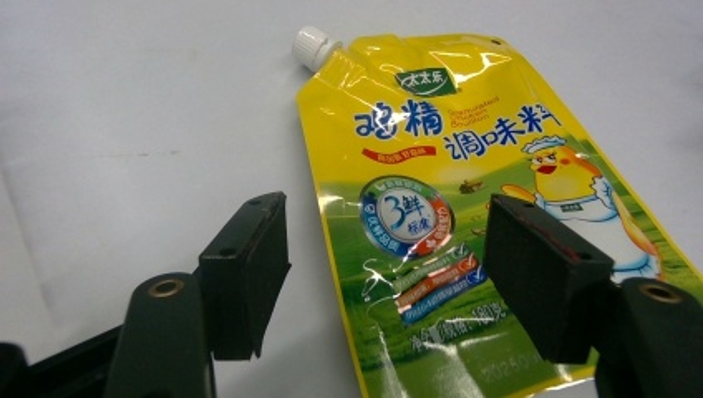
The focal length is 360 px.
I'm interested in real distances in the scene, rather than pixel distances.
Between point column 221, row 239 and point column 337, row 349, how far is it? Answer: Approx. 0.083 metres.
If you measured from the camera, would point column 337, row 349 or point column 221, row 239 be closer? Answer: Point column 221, row 239.
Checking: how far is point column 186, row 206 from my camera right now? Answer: Approx. 0.162 metres.
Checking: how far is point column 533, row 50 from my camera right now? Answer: Approx. 0.241 metres.
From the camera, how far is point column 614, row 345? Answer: Approx. 0.062 metres.
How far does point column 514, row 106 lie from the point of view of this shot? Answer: Approx. 0.189 metres.
